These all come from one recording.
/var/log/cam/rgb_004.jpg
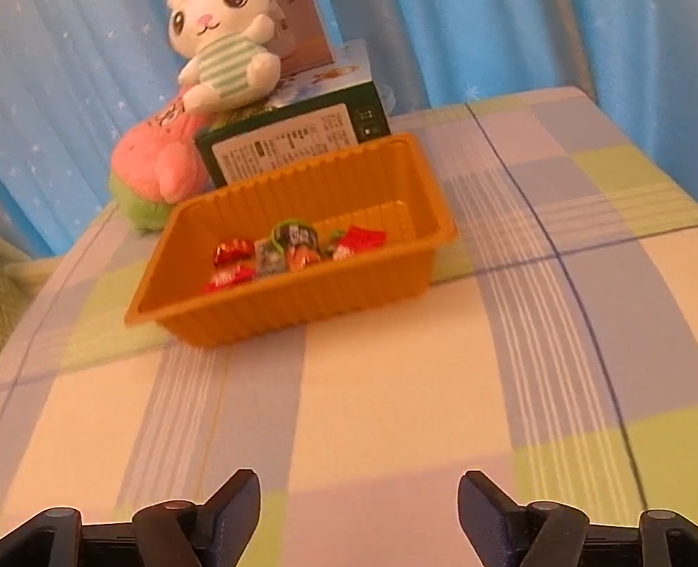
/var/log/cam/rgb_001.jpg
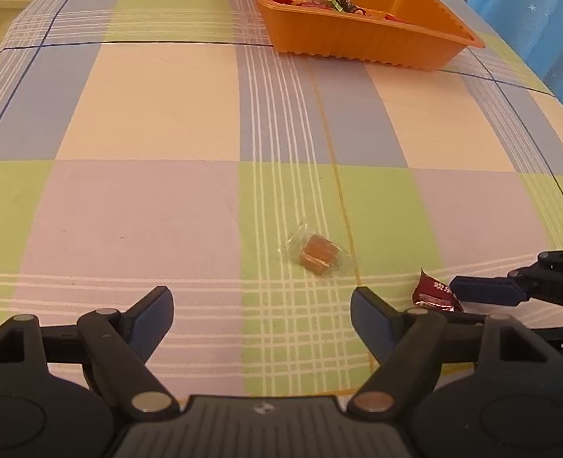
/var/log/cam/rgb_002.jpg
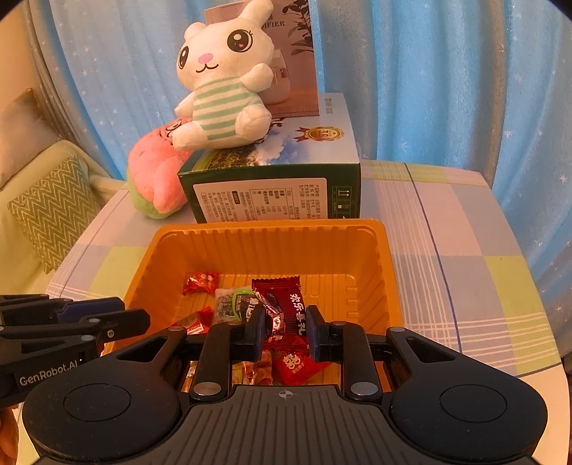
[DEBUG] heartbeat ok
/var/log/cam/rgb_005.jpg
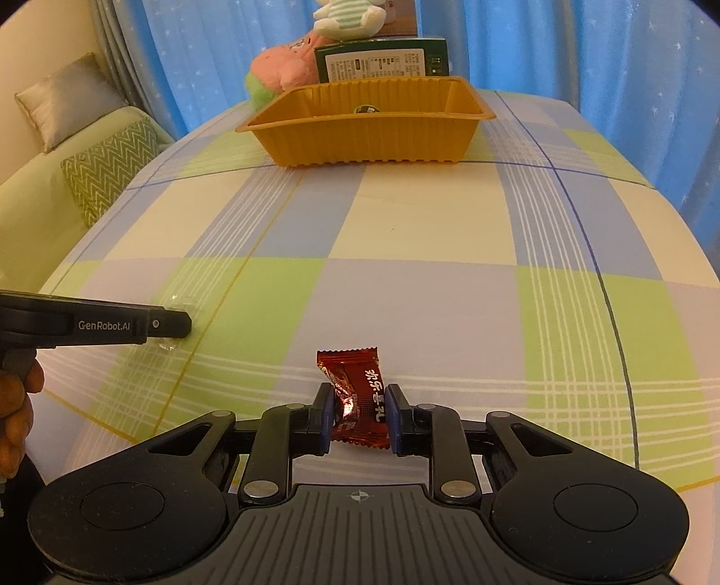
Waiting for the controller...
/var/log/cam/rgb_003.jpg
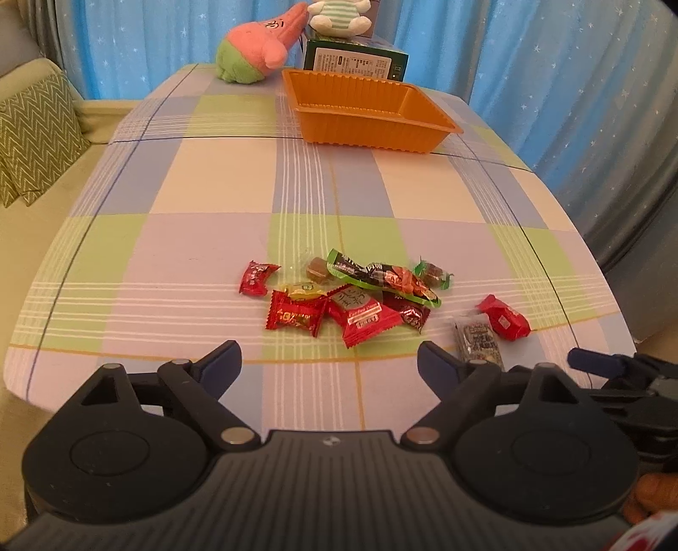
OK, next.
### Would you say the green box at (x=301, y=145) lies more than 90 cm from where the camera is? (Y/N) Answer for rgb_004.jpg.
N.

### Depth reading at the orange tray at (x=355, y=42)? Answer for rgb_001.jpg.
36.4 cm.

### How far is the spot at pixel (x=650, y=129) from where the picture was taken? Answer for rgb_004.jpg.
79.1 cm.

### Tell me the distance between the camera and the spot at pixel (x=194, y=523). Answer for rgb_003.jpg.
3.5 cm.

